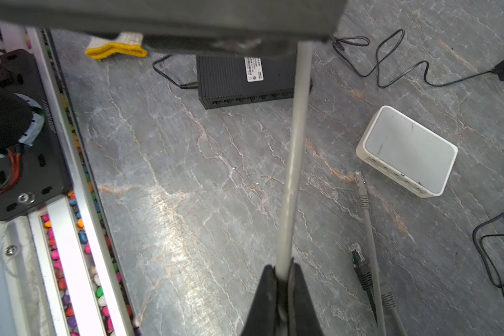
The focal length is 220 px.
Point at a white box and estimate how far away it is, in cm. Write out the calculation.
Location: (399, 146)
Opposite edges: (367, 128), (448, 177)
Size in the image = √((448 − 367)² + (177 − 128)²) = 95 px
True size ≈ 10.7 cm
Depth = focal length × true size / size in the image = 220 × 10.7 / 95 = 24.8 cm
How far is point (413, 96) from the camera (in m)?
0.31
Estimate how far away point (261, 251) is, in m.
0.24
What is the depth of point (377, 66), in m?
0.32
